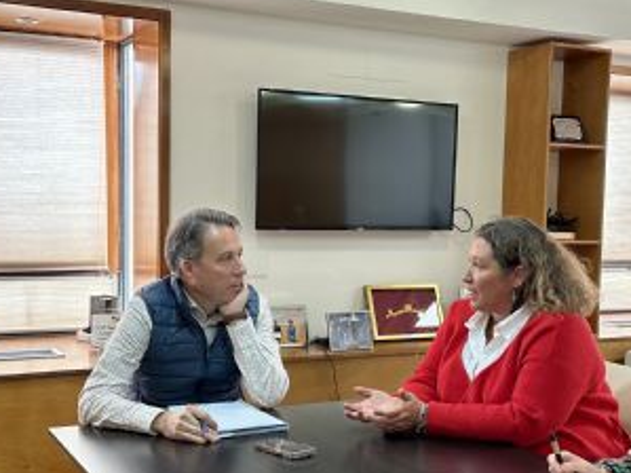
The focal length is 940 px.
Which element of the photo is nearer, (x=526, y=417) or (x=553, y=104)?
(x=526, y=417)

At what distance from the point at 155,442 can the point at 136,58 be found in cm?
234

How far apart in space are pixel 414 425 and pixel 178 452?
625mm

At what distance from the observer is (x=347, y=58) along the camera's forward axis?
4.48 meters

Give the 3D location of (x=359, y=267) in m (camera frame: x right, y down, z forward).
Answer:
(0.22, 0.15, 4.58)

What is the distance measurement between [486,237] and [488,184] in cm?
230

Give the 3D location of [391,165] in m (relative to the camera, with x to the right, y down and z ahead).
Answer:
(0.37, -0.34, 4.54)

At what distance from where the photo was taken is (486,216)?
15.9 feet

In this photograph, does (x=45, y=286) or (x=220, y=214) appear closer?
(x=220, y=214)

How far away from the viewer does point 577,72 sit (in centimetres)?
492

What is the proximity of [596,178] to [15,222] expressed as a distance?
284 centimetres

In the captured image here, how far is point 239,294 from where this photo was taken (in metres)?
2.78

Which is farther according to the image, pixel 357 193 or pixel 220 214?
pixel 357 193

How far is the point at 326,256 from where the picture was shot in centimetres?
451

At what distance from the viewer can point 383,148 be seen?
14.8 ft

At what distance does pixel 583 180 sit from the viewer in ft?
16.0

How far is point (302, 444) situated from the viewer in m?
2.38

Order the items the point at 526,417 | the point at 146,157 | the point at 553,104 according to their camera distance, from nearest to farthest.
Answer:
the point at 526,417, the point at 146,157, the point at 553,104

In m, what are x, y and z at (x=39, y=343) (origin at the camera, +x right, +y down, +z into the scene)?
(-1.22, 0.47, 4.18)

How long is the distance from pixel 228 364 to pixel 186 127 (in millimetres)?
1589

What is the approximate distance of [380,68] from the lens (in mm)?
4568

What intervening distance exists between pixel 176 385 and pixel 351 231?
6.33 ft

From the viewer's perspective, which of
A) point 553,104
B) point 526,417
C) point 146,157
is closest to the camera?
point 526,417
